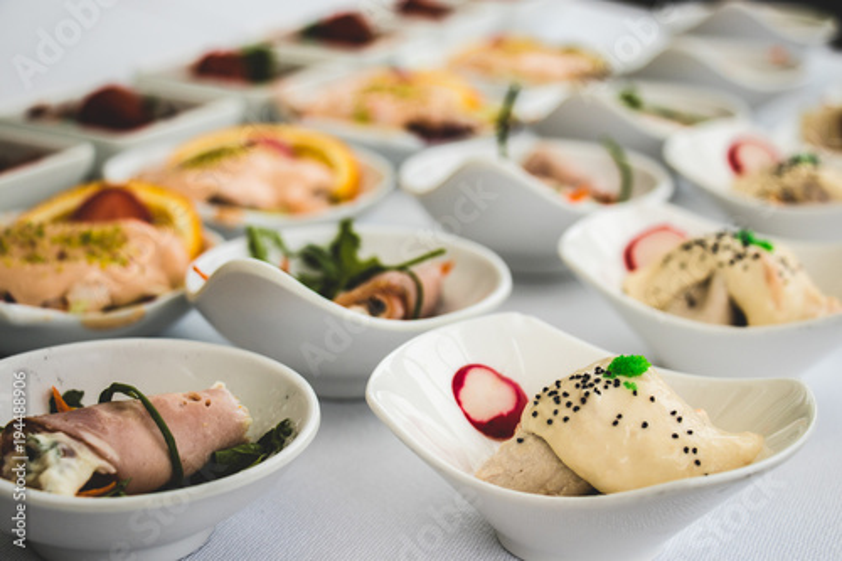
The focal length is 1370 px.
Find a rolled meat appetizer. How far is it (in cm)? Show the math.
Pixel: (399, 292)
Edge pixels: (335, 302), (448, 272)
Size in pixels = √((448 - 335)² + (302 - 272)²) = 117 px
Physical size ≈ 3.7 cm
Distance = focal length · physical size / size in pixels = 1370 · 3.7 / 117 = 43.3 cm
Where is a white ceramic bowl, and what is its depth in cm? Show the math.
Pixel: (327, 322)
Edge pixels: (202, 312), (509, 288)
Size in pixels = √((509 - 202)² + (312 - 288)²) = 308 px
Physical size ≈ 9.2 cm
Distance = focal length · physical size / size in pixels = 1370 · 9.2 / 308 = 40.9 cm
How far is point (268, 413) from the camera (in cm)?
37.4
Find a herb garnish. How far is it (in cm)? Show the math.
Pixel: (335, 261)
Edge pixels: (248, 243), (418, 278)
Size in pixels = √((418 - 248)² + (278 - 243)²) = 174 px
Physical size ≈ 5.8 cm
Distance = focal length · physical size / size in pixels = 1370 · 5.8 / 174 = 45.7 cm
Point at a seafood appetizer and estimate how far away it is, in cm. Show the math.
Pixel: (602, 430)
Edge pixels: (463, 410), (760, 443)
Size in pixels = √((760 - 463)² + (443 - 410)²) = 299 px
Physical size ≈ 7.7 cm
Distance = focal length · physical size / size in pixels = 1370 · 7.7 / 299 = 35.3 cm
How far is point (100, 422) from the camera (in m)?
0.347
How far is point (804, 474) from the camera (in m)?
0.405
